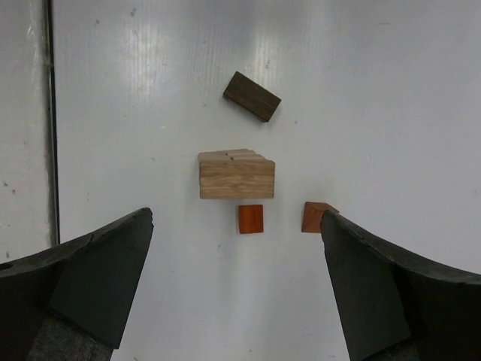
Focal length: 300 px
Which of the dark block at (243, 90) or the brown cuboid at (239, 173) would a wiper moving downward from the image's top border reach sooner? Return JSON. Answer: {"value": "the dark block"}
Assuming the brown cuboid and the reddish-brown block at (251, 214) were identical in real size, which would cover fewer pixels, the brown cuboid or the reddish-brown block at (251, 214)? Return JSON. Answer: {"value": "the reddish-brown block"}
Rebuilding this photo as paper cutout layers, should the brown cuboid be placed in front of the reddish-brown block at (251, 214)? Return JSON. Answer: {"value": "yes"}
